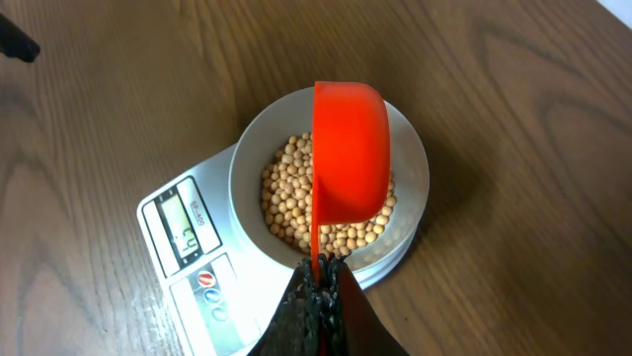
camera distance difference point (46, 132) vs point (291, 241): 11.3 centimetres.
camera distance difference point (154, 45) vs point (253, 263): 10.3 centimetres.
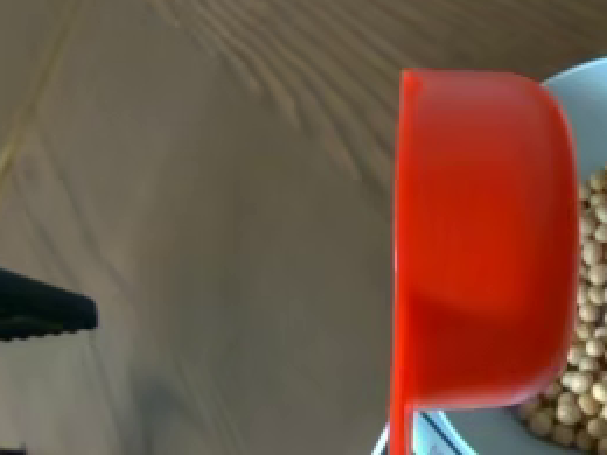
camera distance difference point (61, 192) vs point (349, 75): 32.1 centimetres.
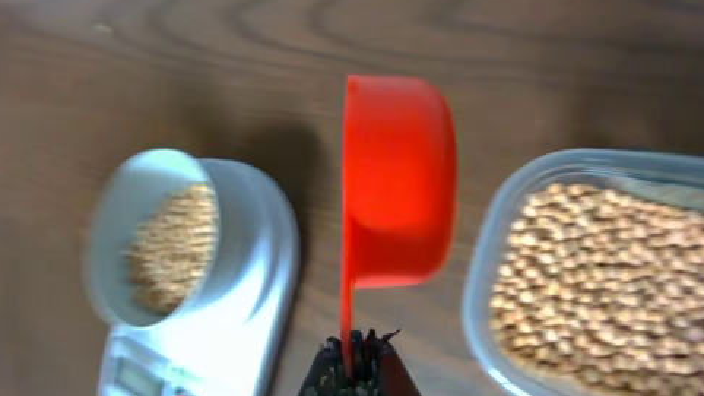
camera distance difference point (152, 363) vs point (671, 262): 15.4 centimetres.
